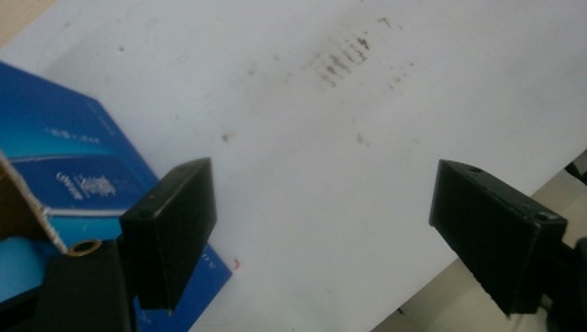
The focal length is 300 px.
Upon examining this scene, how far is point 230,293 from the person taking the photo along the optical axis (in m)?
0.319

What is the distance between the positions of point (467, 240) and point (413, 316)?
43.2 centimetres

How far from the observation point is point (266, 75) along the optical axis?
32.6cm

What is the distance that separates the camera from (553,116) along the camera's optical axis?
0.314m

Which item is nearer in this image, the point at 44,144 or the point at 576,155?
the point at 44,144

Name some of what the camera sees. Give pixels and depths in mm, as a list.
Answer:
- blue box (65, 162): 207 mm

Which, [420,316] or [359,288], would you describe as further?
[420,316]

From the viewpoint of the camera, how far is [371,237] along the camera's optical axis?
0.316 m

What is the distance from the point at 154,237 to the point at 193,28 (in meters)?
0.322

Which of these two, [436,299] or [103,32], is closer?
[103,32]

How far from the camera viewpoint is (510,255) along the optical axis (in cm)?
7.0

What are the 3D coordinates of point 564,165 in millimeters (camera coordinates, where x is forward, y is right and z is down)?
(312, 283, -1)

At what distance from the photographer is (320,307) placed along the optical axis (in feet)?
1.037

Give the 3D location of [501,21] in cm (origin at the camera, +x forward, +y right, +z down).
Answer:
(31.9, 22.3, -15.5)

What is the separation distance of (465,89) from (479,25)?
71 millimetres

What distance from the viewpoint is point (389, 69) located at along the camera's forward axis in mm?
321

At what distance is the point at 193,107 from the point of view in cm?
32.7

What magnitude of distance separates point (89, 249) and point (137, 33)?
13.40 inches
